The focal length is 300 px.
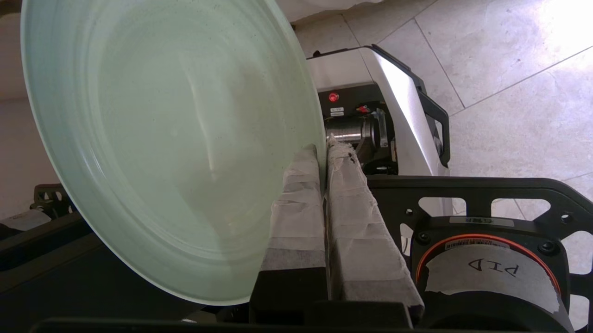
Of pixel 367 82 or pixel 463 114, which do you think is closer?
pixel 367 82

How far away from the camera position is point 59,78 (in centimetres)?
18.1

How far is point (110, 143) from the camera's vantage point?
20.6 cm

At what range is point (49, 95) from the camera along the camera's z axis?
0.181 metres

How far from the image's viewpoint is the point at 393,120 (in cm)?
81.5

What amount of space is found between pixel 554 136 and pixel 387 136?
0.512 meters

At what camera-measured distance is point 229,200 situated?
0.206 metres

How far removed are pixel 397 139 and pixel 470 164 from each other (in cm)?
37.1

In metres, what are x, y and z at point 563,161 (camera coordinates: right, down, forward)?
(0.803, -0.020, 0.896)

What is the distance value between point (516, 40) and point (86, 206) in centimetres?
105.6

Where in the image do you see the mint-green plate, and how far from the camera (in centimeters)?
(172, 139), 20.6 centimeters

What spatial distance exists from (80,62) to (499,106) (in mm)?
1054

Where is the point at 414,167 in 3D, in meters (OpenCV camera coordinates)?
(0.321, 0.000, 0.827)

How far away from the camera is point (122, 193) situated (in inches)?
8.38

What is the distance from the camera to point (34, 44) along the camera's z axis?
0.163 meters

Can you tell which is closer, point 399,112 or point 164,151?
point 164,151

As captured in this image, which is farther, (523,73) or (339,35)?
(339,35)

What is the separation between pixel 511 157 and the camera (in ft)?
3.120
